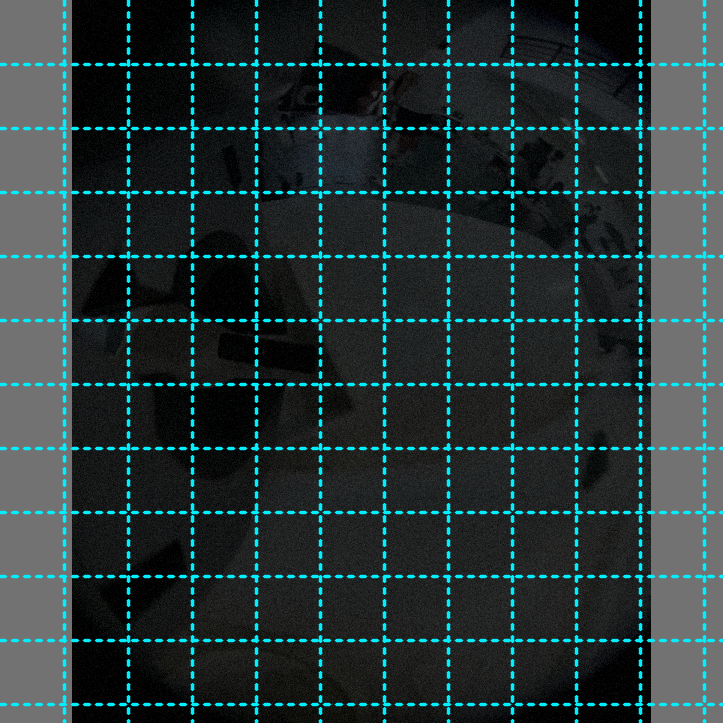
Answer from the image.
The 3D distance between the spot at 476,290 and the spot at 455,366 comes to 107 mm.
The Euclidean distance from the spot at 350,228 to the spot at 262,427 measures 212 mm.
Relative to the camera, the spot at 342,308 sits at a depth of 155 mm.
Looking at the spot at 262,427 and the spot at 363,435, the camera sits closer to the spot at 262,427.
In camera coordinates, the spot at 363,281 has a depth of 162 mm.
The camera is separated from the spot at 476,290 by 186 mm.
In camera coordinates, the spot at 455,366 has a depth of 166 mm.
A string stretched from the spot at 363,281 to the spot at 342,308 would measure 37 mm.
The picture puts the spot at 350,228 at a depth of 170 mm.
